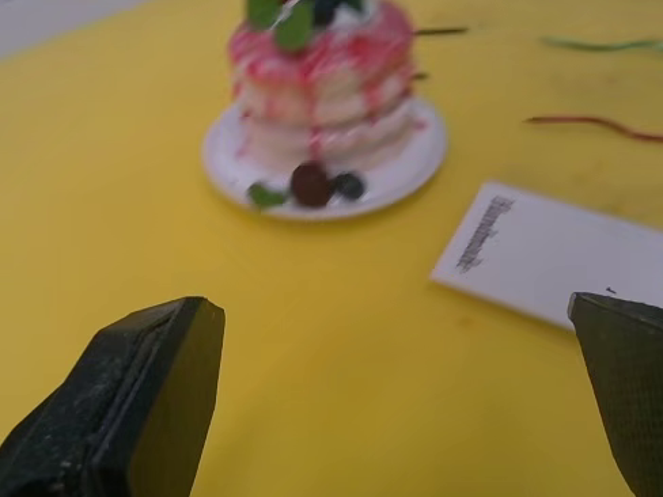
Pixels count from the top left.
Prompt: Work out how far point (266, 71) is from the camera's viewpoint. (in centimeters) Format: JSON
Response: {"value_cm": 21.8}

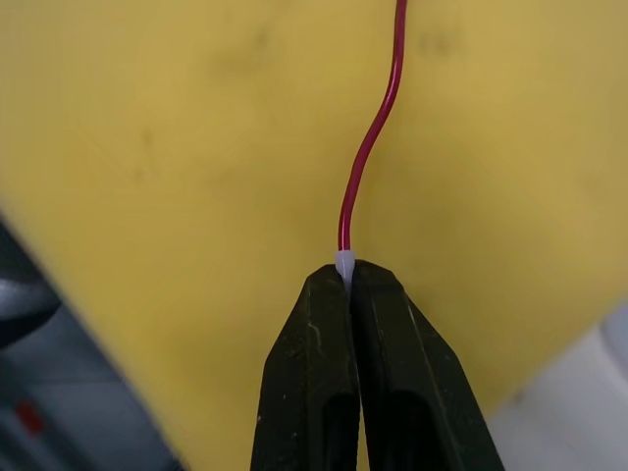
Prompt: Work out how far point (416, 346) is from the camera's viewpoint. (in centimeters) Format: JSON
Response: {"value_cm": 6.7}

